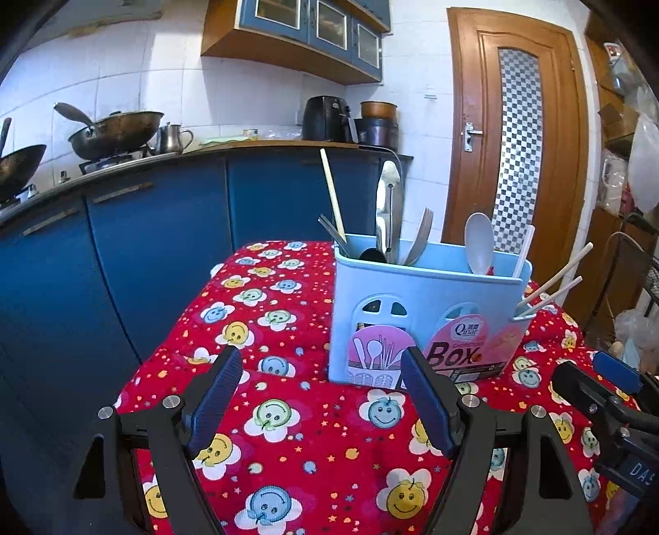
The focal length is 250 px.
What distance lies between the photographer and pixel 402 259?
0.20 metres

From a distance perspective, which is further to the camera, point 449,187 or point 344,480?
point 449,187

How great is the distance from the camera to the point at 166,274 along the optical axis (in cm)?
56.7

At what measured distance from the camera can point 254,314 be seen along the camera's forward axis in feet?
0.93

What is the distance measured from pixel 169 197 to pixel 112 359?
45.2 cm

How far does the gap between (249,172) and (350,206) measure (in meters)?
0.56

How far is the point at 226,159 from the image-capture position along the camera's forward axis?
589mm

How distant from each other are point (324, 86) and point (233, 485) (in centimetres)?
185.9

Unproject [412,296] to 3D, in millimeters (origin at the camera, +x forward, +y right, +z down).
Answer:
(161, 58, 9)

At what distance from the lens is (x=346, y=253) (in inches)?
7.91

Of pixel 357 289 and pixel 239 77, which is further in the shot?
pixel 239 77

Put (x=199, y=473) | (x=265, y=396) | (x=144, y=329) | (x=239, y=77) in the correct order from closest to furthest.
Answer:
(x=199, y=473) < (x=265, y=396) < (x=144, y=329) < (x=239, y=77)

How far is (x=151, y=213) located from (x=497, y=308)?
652mm

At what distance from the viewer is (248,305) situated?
0.977ft

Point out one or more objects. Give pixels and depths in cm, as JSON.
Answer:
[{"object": "metal utensil", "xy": [389, 210], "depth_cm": 20.0}, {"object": "light blue utensil box", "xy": [420, 305], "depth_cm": 16.3}, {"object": "red smiley cloth", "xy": [288, 416], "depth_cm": 17.3}, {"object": "wooden door", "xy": [515, 136], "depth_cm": 93.1}, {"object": "grey spoon", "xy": [479, 243], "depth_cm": 19.3}]

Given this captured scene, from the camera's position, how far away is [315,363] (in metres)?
0.24

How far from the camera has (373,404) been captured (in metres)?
0.18

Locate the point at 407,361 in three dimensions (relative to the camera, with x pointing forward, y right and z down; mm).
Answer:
(104, 37, 35)
